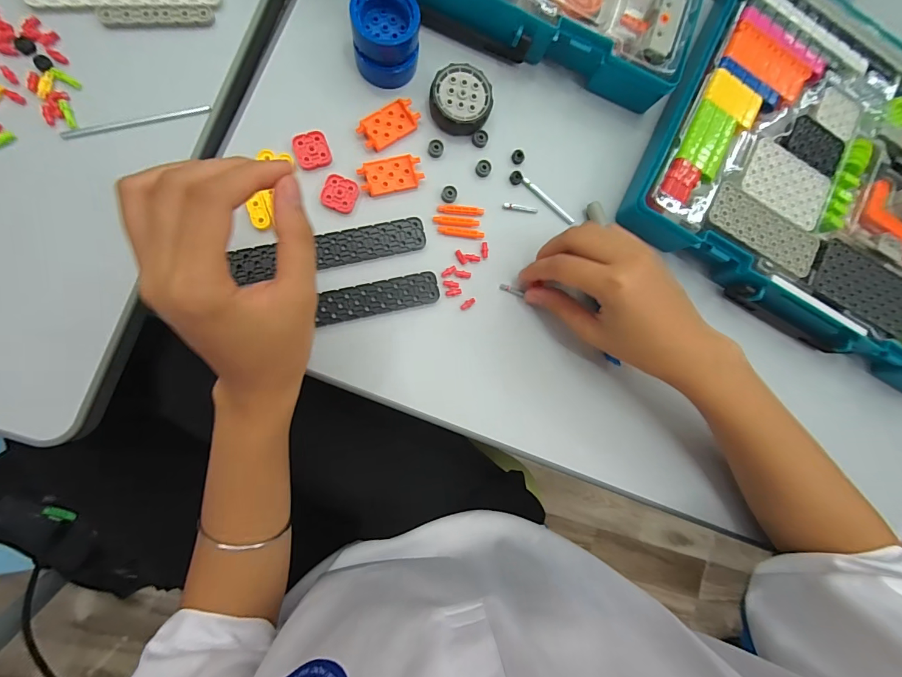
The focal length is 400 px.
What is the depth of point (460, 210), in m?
0.316
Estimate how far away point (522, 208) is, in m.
0.326
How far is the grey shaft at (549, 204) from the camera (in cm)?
33.1
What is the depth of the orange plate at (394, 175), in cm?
30.9
